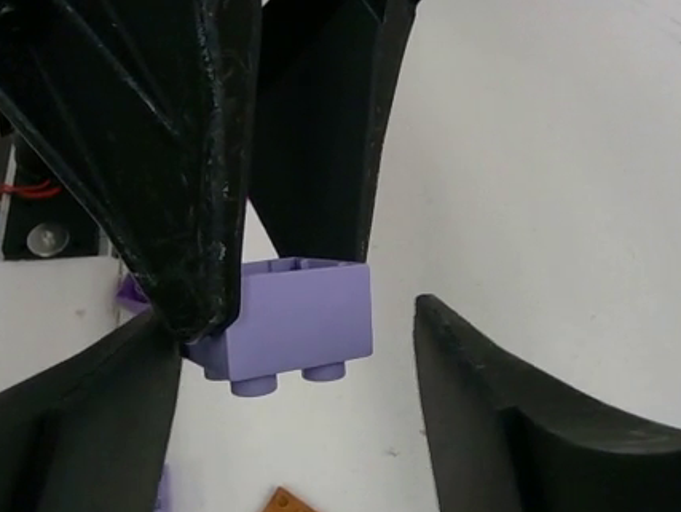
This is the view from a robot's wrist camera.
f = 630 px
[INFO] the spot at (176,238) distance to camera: 11.2 cm.
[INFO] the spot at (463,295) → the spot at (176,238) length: 40.9 cm.
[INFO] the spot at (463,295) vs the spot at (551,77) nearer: The spot at (463,295).
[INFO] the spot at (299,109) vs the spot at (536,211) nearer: The spot at (299,109).
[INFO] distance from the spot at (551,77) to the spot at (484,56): 7.3 cm.
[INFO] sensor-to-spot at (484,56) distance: 66.5 cm.
